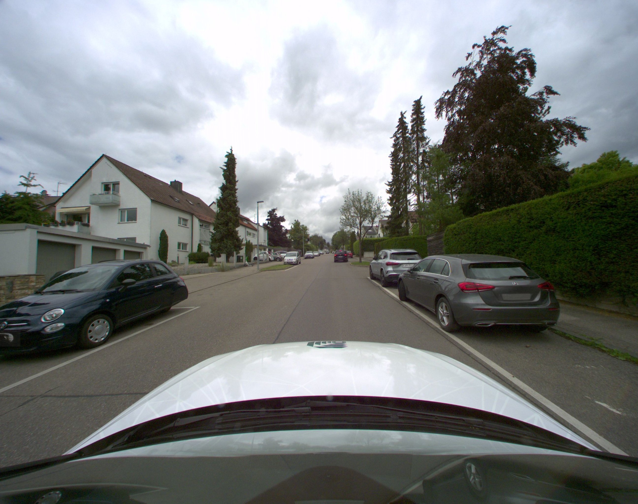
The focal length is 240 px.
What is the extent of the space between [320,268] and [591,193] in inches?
660

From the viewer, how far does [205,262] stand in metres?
24.1

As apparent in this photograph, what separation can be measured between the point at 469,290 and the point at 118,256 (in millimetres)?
20100

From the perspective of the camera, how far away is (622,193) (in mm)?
4442

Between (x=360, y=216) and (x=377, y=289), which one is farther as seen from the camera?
(x=360, y=216)

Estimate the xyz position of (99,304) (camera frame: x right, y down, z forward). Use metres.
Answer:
(-4.06, 0.96, 4.33)

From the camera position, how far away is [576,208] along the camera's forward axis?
528 centimetres

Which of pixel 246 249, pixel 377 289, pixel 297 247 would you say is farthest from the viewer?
pixel 297 247

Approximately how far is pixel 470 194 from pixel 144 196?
28.9m

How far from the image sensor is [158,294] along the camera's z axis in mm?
5701

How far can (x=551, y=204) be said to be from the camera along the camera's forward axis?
591 cm

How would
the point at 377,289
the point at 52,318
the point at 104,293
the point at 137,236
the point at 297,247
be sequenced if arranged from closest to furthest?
the point at 52,318 → the point at 104,293 → the point at 377,289 → the point at 137,236 → the point at 297,247

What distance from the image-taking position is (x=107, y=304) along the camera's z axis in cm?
445

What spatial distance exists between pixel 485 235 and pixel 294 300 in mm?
7006

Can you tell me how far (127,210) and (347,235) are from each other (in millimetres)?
60815

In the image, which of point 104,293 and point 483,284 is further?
point 104,293

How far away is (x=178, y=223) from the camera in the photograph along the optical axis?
2616 centimetres

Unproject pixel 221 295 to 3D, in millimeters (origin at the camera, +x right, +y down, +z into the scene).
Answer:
(-3842, 1684, 9003)

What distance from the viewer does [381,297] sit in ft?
25.1

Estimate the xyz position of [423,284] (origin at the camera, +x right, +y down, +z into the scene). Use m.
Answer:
(2.33, 0.77, 5.54)

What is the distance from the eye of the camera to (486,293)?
13.1ft

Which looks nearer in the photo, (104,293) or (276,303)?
(104,293)

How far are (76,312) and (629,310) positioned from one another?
10.4 metres
